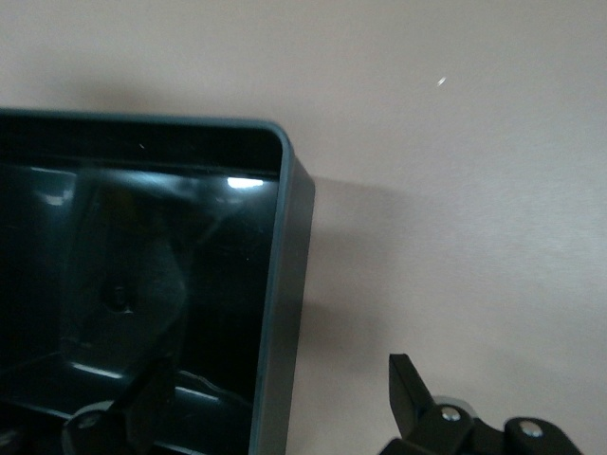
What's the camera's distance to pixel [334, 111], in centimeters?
It's 25.6 cm away.
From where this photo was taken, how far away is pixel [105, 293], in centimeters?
29.5 cm from the camera.
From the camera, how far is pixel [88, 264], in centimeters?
Estimated at 30.0 cm.
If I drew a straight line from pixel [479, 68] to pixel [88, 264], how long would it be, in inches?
roughly 12.8 in
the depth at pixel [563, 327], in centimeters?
Looks like 22.1 cm.
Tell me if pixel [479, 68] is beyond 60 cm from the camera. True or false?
False
